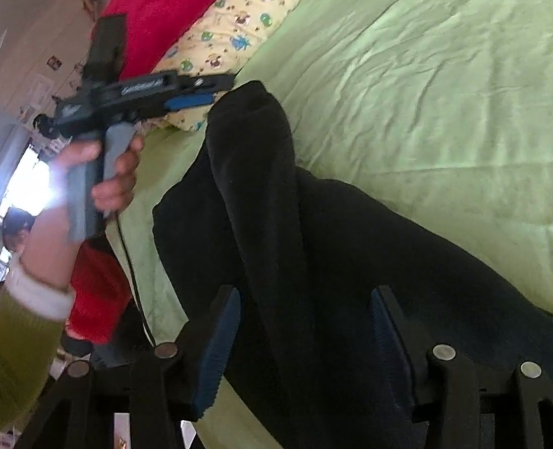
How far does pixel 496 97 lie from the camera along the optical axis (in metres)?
0.156

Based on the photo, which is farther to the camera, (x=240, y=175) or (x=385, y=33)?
(x=385, y=33)

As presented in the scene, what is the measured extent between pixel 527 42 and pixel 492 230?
16.6 centimetres

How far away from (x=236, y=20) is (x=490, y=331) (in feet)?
1.925

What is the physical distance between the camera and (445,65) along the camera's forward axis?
19.9cm

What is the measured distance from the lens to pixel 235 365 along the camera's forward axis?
183 millimetres

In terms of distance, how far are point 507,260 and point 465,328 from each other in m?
0.047

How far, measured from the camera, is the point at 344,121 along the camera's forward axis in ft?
0.837

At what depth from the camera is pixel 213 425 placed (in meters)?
0.204

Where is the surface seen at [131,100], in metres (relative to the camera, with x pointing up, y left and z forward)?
(0.106, 0.129, 0.233)

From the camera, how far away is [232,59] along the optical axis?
19.24 inches

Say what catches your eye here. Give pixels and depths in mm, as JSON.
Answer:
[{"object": "green sheet", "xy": [483, 80], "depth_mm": 169}, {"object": "pants", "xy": [357, 262], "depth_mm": 153}]

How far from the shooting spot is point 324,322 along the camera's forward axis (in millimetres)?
150

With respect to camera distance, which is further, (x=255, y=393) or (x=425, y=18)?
(x=425, y=18)

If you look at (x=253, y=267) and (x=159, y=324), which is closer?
(x=253, y=267)

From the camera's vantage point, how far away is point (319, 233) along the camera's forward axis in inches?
6.90

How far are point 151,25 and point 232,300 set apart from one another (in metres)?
0.544

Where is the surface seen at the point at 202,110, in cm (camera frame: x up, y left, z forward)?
(19.5, 13.1, 50.2)
